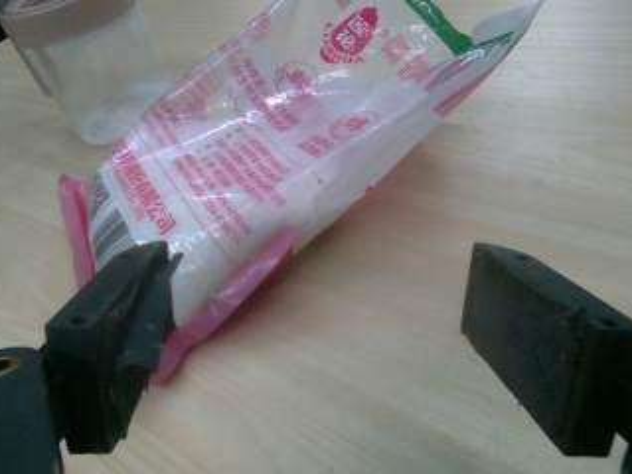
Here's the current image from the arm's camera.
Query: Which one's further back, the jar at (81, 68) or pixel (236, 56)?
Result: The jar at (81, 68).
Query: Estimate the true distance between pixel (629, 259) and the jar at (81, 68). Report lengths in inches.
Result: 11.7 in.
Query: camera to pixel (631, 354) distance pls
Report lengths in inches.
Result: 2.6 in.
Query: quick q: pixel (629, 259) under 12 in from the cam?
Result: Yes.
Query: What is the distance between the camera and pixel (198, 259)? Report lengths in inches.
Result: 6.0 in.
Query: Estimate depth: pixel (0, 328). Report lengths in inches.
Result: 7.7 in.
